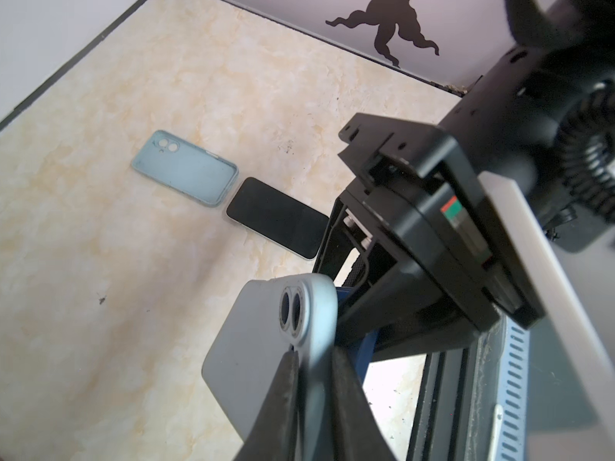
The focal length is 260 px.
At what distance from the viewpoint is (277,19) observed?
58.4 cm

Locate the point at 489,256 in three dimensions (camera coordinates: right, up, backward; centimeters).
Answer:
(6.3, -0.8, -8.9)

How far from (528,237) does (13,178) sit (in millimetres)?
580

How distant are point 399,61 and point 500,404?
2.051ft

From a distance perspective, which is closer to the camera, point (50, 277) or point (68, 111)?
point (50, 277)

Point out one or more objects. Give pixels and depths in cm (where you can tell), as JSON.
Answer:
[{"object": "pale grey-blue matte phone case", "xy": [253, 354]}, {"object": "black slab phone", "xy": [278, 218], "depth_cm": 38.4}]

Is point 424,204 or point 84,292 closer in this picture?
point 424,204

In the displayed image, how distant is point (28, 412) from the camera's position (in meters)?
0.293

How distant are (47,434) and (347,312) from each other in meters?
0.388

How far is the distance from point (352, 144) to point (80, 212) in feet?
1.413

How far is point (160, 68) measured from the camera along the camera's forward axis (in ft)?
1.546

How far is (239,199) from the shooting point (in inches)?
15.21

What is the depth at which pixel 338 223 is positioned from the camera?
0.132 metres

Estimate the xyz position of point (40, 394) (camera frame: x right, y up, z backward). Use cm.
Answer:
(-29.8, -17.1, -29.9)

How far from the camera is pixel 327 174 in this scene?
42.4cm

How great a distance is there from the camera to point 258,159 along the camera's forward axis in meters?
0.423

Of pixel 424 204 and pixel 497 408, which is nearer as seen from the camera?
pixel 424 204

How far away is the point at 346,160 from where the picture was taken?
4.17 inches
